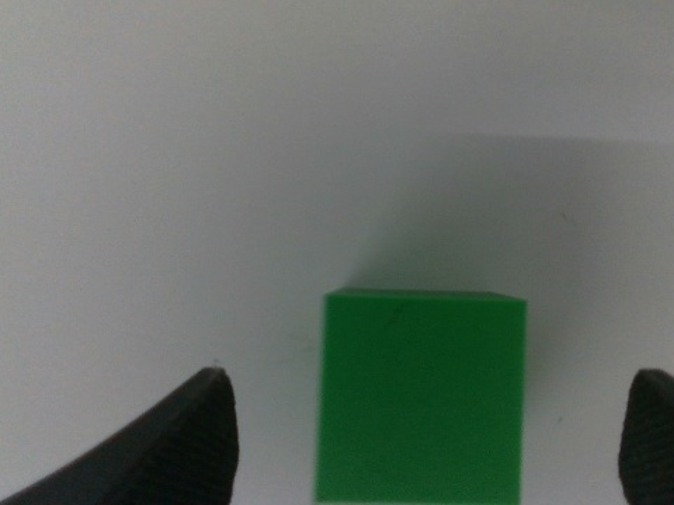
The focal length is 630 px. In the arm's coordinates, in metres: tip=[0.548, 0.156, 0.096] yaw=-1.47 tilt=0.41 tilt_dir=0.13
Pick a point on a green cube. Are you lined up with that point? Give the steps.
Green cube: pixel (423, 396)
Where the gripper would land: (422, 390)
Offset right in the image ~ 0.001 m
Offset up in the image ~ -0.001 m
Image right, in the arm's axes = (cos(yaw), sin(yaw)) = (cos(-1.47), sin(-1.47)) = (0.101, -0.995)
Image up, in the arm's axes = (-sin(yaw), cos(yaw)) = (0.995, 0.101)
Move = offset right * image right + offset up * image up = 0.001 * (0.101, -0.995) + (-0.001) * (0.995, 0.101) = (-0.001, -0.001) m
New position = tip + move = (0.548, 0.156) + (-0.001, -0.001) = (0.547, 0.155) m
Length of the move = sqrt((-0.001)**2 + (-0.001)**2) = 0.001 m
Lined up (within 0.02 m)? 0.001 < 0.02, so yes
